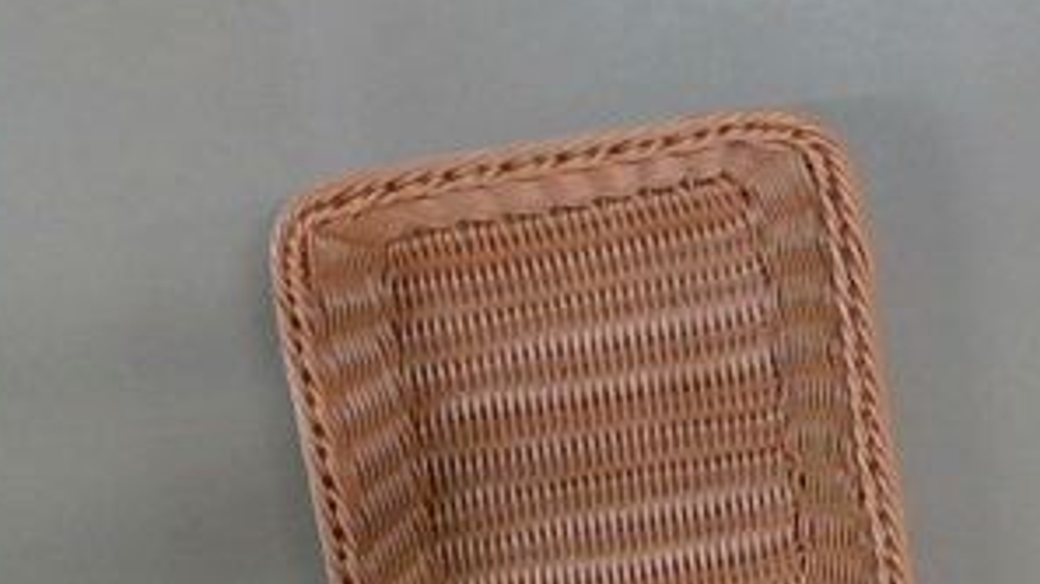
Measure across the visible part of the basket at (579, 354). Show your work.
Actual size ≈ 24.1 cm
Opposite edges: (330, 570), (894, 478)
Size in the image = √((894 − 330)² + (570 − 478)²) = 571 px
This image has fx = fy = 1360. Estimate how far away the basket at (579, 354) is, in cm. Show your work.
Distance = focal length × actual size ÷ size in the image = 1360 × 24.1 ÷ 571 = 57.4 cm
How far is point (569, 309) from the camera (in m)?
0.617
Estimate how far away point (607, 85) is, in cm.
61.0
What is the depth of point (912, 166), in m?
0.614
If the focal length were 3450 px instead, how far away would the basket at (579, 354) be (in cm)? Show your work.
Distance = focal length × actual size ÷ size in the image = 3450 × 24.1 ÷ 571 = 145.6 cm
